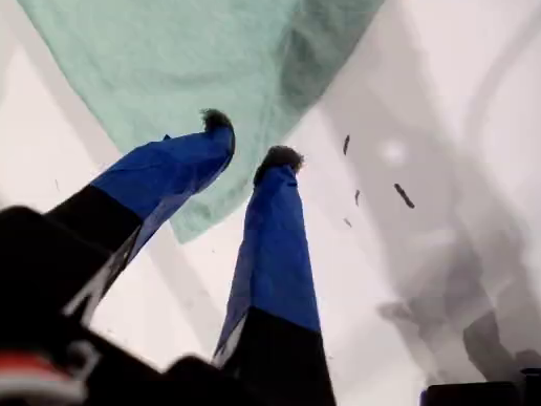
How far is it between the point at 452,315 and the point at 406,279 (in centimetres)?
3.0

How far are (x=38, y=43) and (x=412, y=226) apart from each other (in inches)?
10.56

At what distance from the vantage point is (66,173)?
37.5 cm

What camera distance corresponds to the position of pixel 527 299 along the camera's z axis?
0.263 m

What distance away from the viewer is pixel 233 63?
11.22 inches

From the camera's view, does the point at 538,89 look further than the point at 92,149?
No

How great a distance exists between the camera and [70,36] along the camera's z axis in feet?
1.069

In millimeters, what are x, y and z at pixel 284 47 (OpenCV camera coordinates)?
(7, -81, 267)

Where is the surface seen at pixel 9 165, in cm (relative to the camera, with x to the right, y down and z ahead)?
(-20.4, -3.0, 40.0)

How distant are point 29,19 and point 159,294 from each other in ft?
0.686

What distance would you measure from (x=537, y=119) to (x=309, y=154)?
11.0 cm

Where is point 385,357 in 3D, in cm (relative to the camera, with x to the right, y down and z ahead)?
(7.0, 9.4, 31.7)

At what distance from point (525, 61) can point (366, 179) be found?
0.302 feet

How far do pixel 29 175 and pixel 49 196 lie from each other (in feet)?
0.074

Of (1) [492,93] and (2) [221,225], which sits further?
(2) [221,225]

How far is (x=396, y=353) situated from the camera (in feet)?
1.026

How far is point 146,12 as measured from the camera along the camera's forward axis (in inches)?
11.55

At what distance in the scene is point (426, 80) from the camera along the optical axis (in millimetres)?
245

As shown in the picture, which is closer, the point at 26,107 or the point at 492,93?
the point at 492,93

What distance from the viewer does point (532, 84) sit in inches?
8.96

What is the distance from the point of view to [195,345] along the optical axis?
1.266ft
